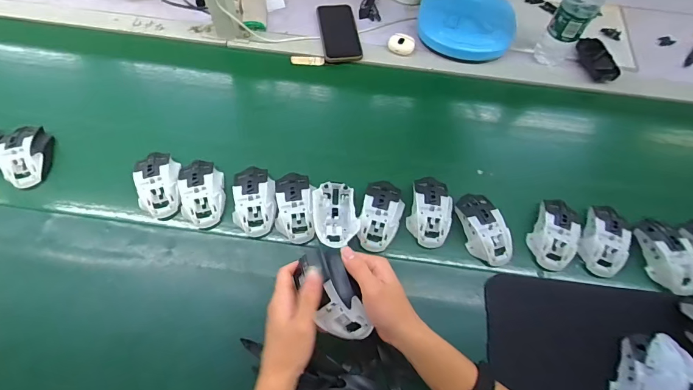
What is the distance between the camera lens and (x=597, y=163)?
999 millimetres

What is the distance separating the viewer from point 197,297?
0.530m

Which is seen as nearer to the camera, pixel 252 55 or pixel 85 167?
pixel 85 167

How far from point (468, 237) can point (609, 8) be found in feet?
2.193

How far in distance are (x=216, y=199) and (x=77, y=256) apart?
0.212 meters

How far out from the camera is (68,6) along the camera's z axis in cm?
81.8

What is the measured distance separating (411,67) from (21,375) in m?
0.794

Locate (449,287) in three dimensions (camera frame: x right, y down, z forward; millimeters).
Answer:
(152, 136, 557)

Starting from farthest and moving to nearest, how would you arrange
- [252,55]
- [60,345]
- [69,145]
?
[252,55], [69,145], [60,345]

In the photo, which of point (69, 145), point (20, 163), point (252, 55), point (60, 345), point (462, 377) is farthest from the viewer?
point (252, 55)

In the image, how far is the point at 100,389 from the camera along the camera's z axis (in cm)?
48.0

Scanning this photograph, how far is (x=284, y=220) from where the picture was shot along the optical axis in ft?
1.860

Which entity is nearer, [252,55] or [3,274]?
[3,274]

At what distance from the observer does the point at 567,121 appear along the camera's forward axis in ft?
3.027

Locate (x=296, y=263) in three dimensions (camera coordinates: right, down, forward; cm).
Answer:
(-6.2, 8.4, 46.3)

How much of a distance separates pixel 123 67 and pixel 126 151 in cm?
15.5

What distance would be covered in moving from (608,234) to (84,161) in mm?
886

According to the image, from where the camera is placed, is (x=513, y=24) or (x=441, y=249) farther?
(x=513, y=24)

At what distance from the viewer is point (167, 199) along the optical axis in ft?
1.913

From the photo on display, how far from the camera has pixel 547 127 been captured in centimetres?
98.7

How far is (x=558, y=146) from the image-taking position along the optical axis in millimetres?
1017

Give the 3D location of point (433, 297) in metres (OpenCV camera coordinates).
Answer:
(0.128, 0.152, 0.557)

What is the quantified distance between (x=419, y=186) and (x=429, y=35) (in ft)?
1.169
